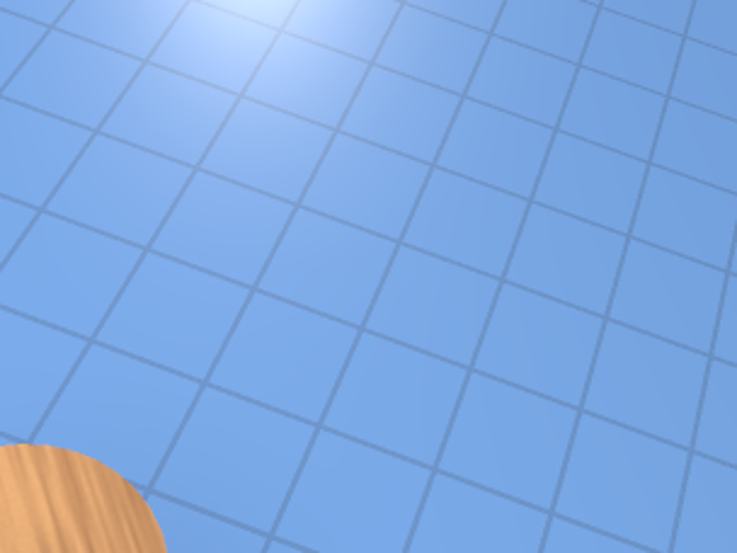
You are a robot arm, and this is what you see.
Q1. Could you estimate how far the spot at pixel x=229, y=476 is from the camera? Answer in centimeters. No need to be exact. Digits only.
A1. 21

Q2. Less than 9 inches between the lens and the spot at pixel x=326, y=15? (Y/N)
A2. N

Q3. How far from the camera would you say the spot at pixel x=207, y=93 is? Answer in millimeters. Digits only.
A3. 263

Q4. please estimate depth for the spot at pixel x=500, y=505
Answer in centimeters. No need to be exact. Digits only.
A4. 22

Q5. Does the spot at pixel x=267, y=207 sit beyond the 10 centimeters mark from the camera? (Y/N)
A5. Y

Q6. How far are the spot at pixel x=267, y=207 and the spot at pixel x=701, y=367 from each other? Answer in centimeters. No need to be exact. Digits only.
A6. 10

